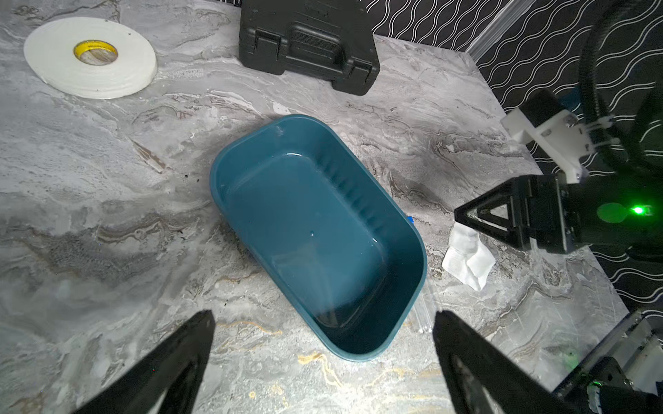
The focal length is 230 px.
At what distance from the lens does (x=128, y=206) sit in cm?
24.6

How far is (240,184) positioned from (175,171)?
74mm

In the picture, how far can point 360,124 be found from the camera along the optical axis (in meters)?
0.418

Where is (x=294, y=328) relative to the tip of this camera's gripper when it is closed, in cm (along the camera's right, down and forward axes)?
(-3.5, 8.6, 16.0)

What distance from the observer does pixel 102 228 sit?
0.757 feet

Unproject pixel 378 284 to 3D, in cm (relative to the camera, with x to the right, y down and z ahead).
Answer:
(7.0, 11.0, 30.8)

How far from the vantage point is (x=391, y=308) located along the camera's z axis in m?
0.258

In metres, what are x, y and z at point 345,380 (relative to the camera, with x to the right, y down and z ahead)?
(0.021, 0.188, 0.253)

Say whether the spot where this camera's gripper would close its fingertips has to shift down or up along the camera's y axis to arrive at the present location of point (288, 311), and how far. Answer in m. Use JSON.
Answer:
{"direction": "down", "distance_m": 0.070}

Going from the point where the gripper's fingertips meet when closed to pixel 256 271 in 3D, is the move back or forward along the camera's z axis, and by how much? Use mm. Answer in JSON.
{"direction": "forward", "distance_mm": 168}

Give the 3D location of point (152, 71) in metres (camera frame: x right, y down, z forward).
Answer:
(-0.230, -0.155, 0.308)

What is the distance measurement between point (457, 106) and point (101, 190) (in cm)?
67.5

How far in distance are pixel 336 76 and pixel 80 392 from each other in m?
0.454

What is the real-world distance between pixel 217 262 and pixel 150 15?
14.62 inches

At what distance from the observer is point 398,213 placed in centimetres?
29.4

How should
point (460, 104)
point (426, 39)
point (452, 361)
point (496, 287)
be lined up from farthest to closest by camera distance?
point (426, 39), point (460, 104), point (496, 287), point (452, 361)

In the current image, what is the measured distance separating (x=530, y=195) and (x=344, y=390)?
0.275 metres

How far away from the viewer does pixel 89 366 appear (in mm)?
192

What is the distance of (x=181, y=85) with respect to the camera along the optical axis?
322mm

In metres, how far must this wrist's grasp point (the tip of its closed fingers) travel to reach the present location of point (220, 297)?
0.190

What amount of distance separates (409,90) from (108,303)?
1.917 ft

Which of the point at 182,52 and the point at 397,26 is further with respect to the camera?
the point at 397,26

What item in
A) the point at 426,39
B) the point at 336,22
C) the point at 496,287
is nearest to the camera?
the point at 496,287

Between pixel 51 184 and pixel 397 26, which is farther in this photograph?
pixel 397 26

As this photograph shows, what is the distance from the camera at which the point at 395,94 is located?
1.620 feet

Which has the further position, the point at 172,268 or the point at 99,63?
the point at 99,63

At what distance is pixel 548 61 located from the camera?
0.597 meters
